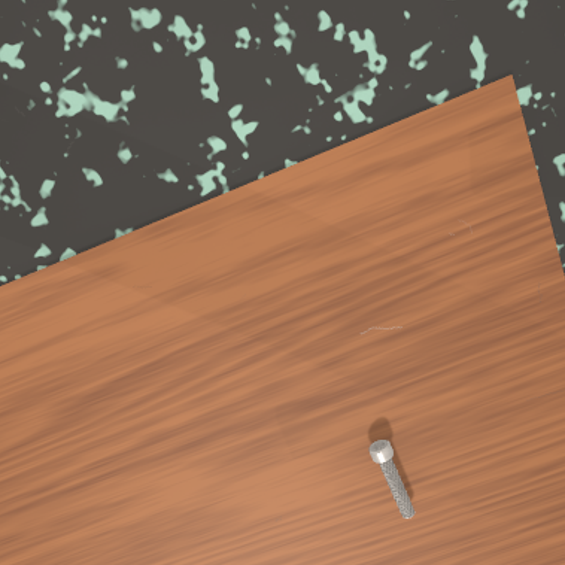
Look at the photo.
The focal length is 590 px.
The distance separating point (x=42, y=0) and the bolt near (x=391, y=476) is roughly 0.218 meters.
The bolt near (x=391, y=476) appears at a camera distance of 0.239 meters.
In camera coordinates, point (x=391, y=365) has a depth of 0.236 meters.
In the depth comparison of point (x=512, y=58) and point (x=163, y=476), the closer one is point (x=512, y=58).
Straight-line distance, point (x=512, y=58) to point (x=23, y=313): 0.203 meters.
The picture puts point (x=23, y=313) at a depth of 0.229 meters.
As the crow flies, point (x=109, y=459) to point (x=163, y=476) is 0.023 meters.
